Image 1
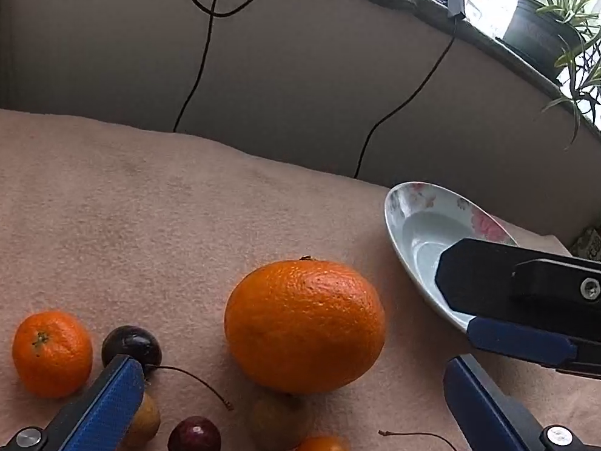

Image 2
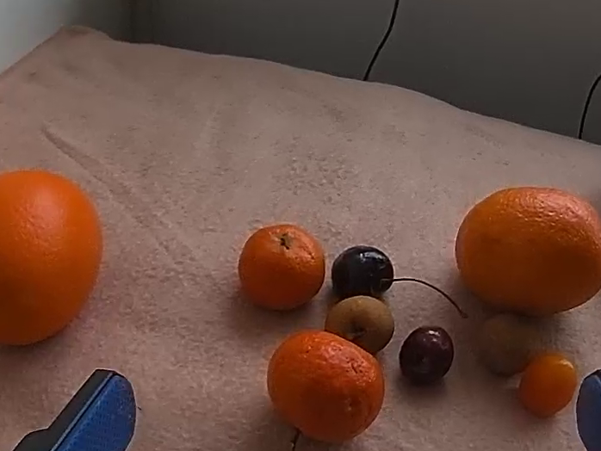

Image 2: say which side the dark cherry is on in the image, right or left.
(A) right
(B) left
A
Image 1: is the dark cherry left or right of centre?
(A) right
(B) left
B
